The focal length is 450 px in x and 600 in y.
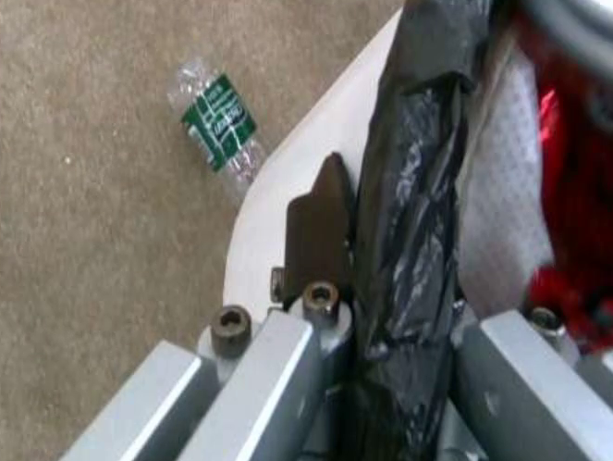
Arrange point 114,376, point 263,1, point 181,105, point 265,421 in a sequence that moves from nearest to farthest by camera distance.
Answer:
point 265,421 → point 114,376 → point 181,105 → point 263,1

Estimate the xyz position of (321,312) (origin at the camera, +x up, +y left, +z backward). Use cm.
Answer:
(-1.3, -0.3, -9.7)

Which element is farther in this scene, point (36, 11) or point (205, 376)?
point (36, 11)

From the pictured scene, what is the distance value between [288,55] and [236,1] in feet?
0.246

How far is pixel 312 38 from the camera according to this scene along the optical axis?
54.9cm

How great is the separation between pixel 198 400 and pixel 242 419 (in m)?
0.015

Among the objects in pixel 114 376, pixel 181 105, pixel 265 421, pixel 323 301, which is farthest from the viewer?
pixel 181 105

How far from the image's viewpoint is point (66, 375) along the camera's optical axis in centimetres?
35.5

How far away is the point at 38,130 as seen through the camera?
15.19 inches

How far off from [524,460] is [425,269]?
0.096 feet

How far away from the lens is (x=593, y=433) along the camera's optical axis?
6.7cm

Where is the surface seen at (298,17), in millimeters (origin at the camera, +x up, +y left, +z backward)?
(198, 10, -545)

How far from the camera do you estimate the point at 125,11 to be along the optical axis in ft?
1.447

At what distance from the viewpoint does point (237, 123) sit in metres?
0.424

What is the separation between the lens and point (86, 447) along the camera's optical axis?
0.231 ft

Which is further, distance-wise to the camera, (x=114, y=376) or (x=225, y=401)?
(x=114, y=376)

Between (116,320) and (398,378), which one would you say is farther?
(116,320)

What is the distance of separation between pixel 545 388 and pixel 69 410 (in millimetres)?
362

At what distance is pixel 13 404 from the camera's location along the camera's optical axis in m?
0.338

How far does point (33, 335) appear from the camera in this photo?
352 mm

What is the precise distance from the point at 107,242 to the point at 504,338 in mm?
367

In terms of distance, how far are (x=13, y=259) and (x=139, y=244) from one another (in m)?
0.094

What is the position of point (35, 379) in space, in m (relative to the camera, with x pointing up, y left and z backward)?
(-0.083, 0.204, -0.346)
